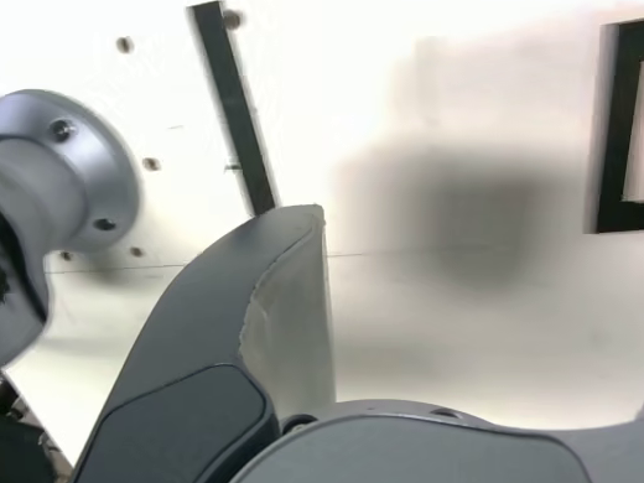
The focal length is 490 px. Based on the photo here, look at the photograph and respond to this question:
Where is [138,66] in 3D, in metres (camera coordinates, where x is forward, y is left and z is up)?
(0.261, 0.099, 0.094)

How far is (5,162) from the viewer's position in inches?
9.69

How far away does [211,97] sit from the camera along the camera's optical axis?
10.33 inches

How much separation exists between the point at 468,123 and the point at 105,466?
0.228 meters

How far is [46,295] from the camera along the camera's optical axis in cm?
25.5

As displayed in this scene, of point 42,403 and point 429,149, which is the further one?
point 42,403

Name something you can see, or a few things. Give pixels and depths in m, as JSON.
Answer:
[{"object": "round base flange", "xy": [79, 167], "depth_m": 0.275}]

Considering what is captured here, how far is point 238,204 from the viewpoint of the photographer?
295 millimetres

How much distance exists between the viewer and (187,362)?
0.076 metres

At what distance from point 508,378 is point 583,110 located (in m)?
0.183

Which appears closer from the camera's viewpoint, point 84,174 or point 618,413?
point 84,174

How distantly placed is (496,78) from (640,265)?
13.6 centimetres

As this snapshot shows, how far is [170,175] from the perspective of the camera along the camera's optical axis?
292 millimetres

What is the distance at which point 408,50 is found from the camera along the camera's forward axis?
0.233m

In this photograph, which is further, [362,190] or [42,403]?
[42,403]

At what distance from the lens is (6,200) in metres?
0.232

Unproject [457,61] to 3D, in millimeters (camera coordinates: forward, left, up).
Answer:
(232, -64, 86)

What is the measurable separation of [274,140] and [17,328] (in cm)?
16.1
